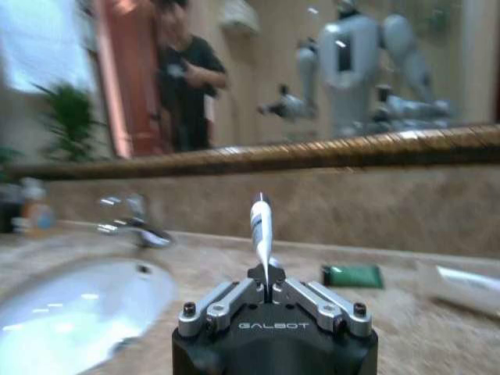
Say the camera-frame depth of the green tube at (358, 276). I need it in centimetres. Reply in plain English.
43.3 cm from the camera.

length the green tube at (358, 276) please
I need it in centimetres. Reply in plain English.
Maybe 9.7 cm.

